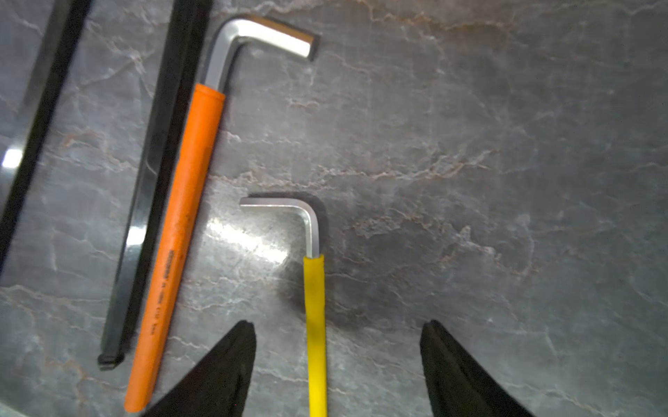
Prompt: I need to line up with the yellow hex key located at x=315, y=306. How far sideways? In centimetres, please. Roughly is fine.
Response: 1 to the left

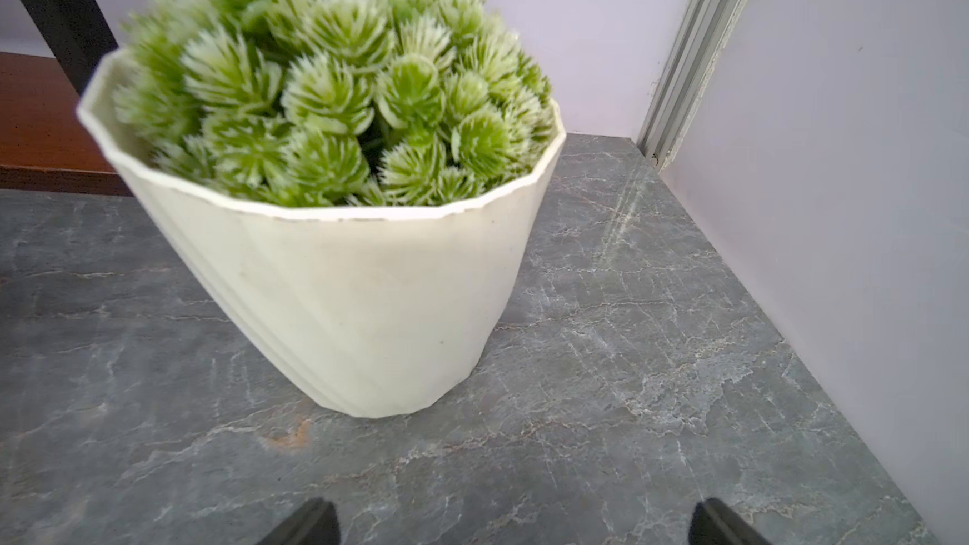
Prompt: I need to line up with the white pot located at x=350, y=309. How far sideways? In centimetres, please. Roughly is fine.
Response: 5 to the left

